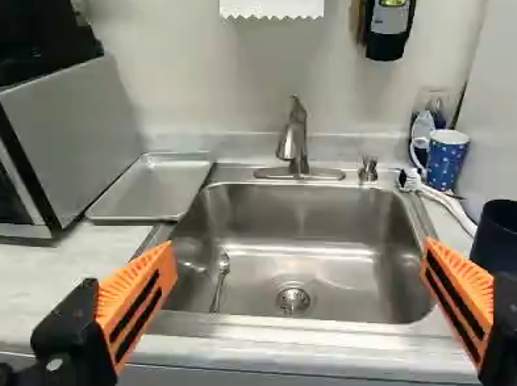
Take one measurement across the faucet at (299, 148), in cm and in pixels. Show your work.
True size ≈ 21.7 cm
Edge pixels: (299, 99), (299, 179)
Apparent size = 179 − 99 = 80 px
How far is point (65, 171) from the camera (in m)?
0.654
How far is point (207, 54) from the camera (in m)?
0.837
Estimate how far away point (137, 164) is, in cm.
91.4
